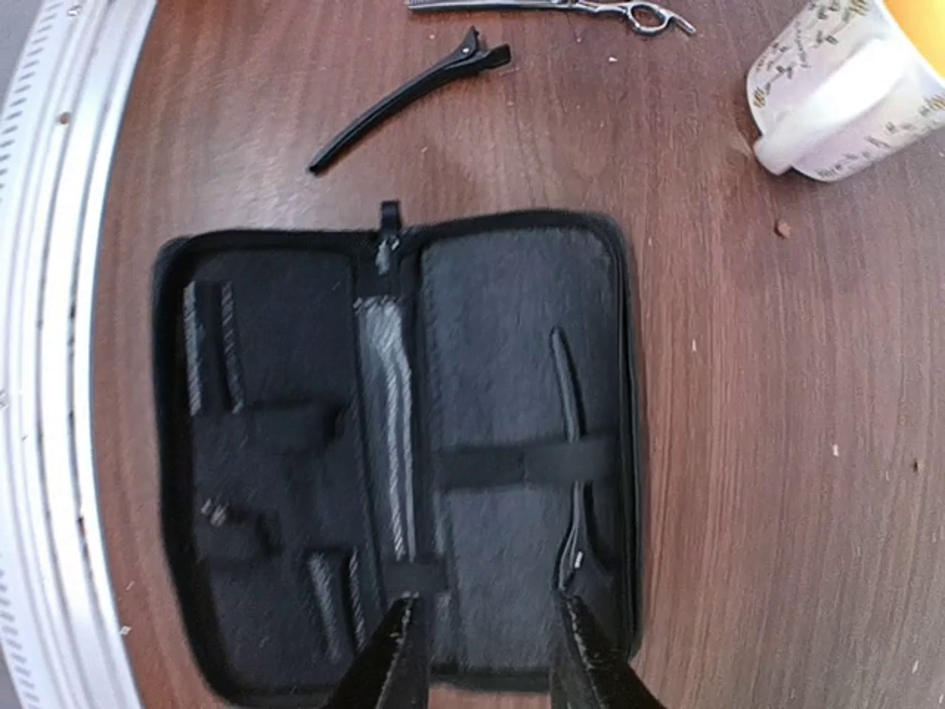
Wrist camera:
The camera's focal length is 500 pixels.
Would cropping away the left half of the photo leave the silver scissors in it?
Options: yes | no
yes
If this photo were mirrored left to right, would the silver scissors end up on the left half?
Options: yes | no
yes
